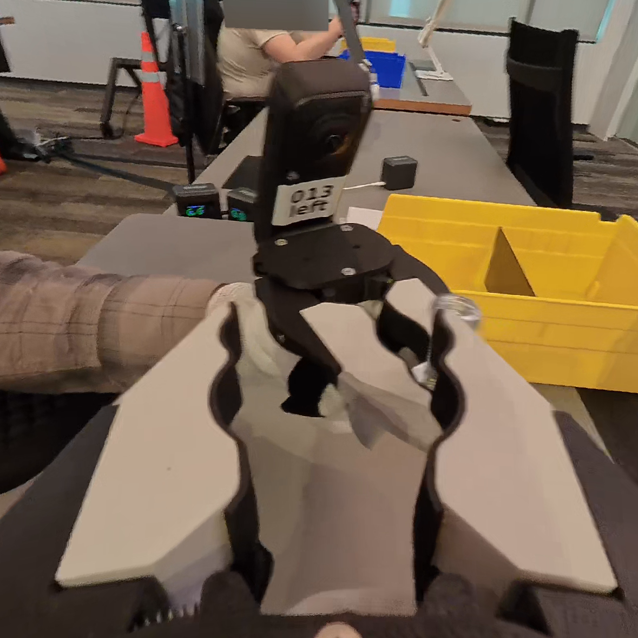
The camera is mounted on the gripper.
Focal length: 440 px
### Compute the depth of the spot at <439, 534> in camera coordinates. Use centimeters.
6.8 centimetres

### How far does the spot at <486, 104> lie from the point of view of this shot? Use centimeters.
475.7 centimetres

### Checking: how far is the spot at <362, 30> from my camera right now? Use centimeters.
453.7 centimetres

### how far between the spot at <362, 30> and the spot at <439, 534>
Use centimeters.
530.9 centimetres

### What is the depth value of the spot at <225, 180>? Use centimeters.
101.6 centimetres

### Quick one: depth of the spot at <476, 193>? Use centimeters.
101.6 centimetres

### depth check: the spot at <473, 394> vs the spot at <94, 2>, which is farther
the spot at <94, 2>

